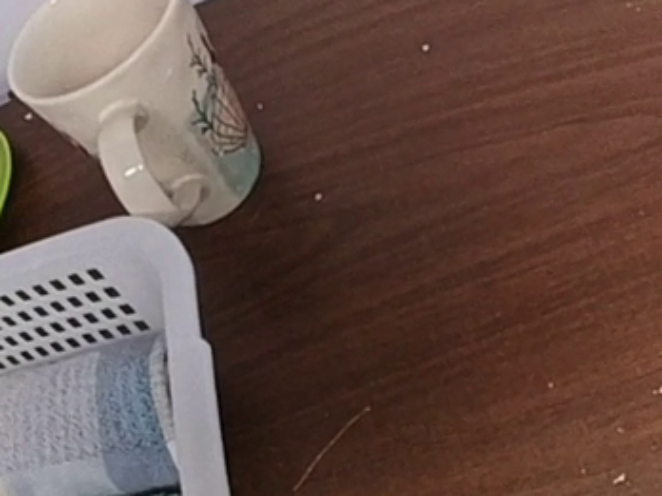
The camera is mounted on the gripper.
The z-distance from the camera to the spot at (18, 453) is 27.0 cm.
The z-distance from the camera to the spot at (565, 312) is 29.9 cm.
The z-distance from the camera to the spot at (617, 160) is 32.8 cm.
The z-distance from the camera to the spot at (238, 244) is 36.4 cm.
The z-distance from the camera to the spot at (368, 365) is 31.4 cm.
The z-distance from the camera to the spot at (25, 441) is 27.1 cm.
